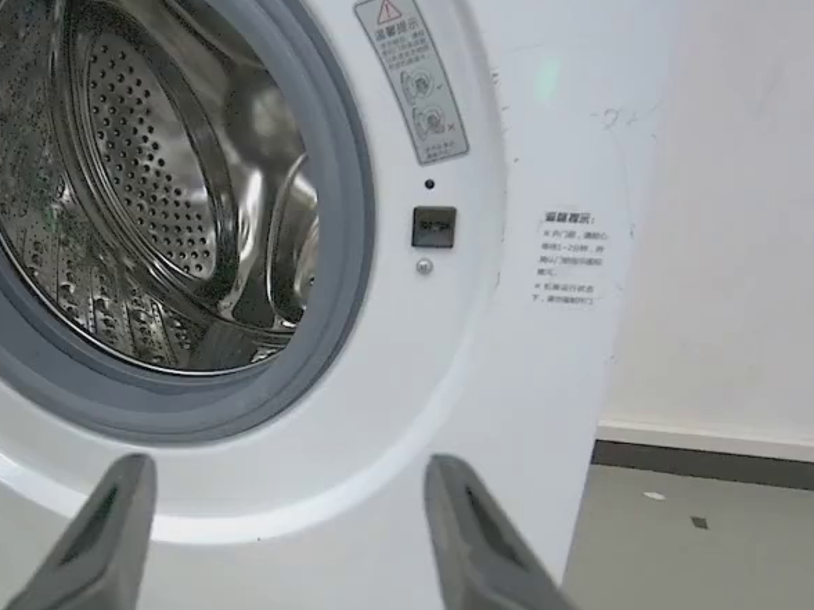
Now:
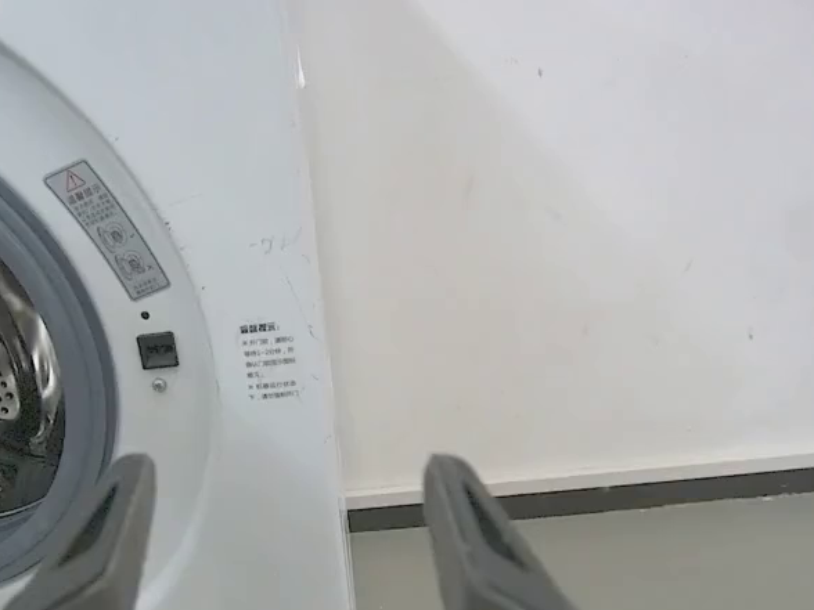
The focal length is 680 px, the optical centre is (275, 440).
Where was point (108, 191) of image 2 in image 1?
[426, 28]
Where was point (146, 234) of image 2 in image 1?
[457, 86]
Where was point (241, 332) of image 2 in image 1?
[546, 220]
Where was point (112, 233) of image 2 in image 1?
[418, 80]
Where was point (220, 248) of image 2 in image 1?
[550, 114]
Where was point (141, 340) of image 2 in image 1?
[417, 213]
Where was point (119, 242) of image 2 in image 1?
[422, 93]
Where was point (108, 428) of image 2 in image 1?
[354, 305]
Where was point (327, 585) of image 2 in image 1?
[552, 516]
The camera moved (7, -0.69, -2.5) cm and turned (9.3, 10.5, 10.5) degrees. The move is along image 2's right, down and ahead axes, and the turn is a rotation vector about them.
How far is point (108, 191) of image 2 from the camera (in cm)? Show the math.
In image 1: (426, 28)
Lens distortion: small
Corrected for the turn = (426, 28) rotated by (-9.3, -10.5, -10.5) degrees = (232, 163)
Shift in x = 232 - 108 = 124 px
Pixels from centre = 232 - 275 = -43 px
Depth = (focal length · move right - pixels from centre · move ahead) / shift = (680 · 7 - (-43) · (-2.5)) / 124 = (4760 - 107.5) / 124 = 4652.5 / 124 = 37.5 cm
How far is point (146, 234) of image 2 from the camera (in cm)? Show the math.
In image 1: (457, 86)
Lens distortion: small
Corrected for the turn = (457, 86) rotated by (-9.3, -10.5, -10.5) degrees = (270, 209)
Shift in x = 270 - 146 = 124 px
Pixels from centre = 270 - 275 = -5 px
Depth = (focal length · move right - pixels from centre · move ahead) / shift = (680 · 7 - (-5) · (-2.5)) / 124 = (4760 - 12.5) / 124 = 4747.5 / 124 = 38.3 cm
